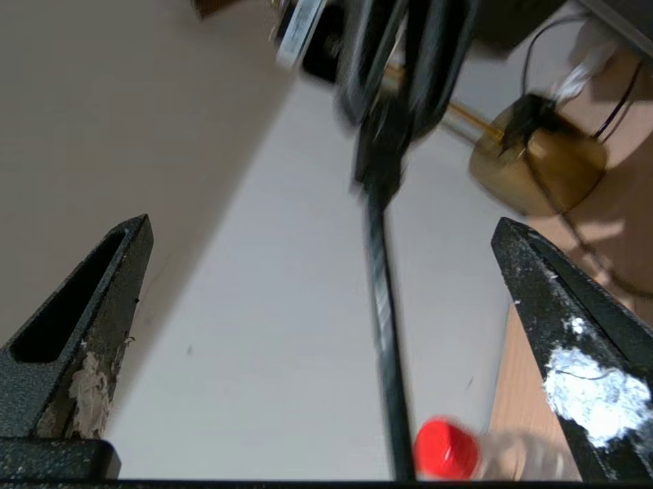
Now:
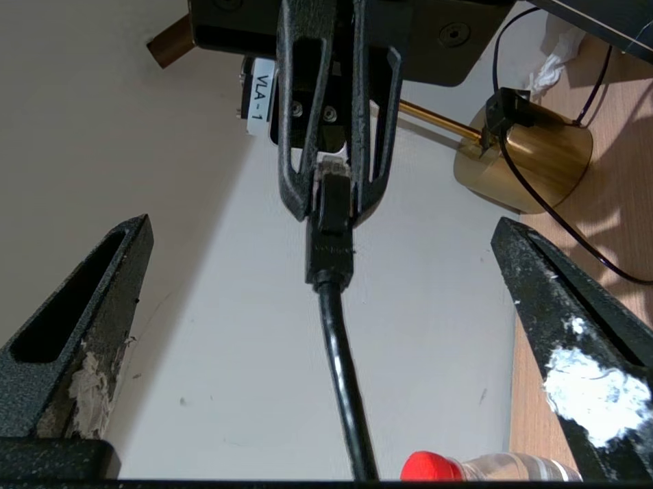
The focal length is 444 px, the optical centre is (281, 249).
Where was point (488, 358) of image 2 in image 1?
[478, 350]
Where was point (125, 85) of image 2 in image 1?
[161, 33]
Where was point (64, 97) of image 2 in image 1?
[98, 35]
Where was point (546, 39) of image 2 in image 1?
[575, 51]
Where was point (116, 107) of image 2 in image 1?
[150, 54]
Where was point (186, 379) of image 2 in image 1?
[193, 332]
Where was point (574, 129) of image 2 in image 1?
[590, 144]
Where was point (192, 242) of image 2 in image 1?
[212, 199]
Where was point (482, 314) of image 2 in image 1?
[477, 308]
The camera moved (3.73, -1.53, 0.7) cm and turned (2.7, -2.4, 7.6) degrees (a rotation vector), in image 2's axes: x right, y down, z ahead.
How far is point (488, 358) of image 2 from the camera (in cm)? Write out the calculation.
Match in image 1: (478, 350)
Lens distortion: small
Without the rotation = (478, 350) rotated by (-2.7, 2.4, -7.6) degrees = (516, 345)
Shift in x = 516 - 488 = 28 px
Pixels from centre = 516 - 281 = 235 px
Depth = (focal length * move right - pixels from centre * move ahead) / shift = (444 * 3.73 - 235 * 0.7) / 28 = (1656.12 - 164.5) / 28 = 1491.62 / 28 = 53.3 cm
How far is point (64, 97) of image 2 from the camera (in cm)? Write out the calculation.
Match in image 1: (98, 35)
Lens distortion: small
Without the rotation = (98, 35) rotated by (-2.7, 2.4, -7.6) degrees = (99, 87)
Shift in x = 99 - 64 = 35 px
Pixels from centre = 99 - 281 = -182 px
Depth = (focal length * move right - pixels from centre * move ahead) / shift = (444 * 3.73 - (-182) * 0.7) / 35 = (1656.12 - (-127.4)) / 35 = 1783.52 / 35 = 51.0 cm
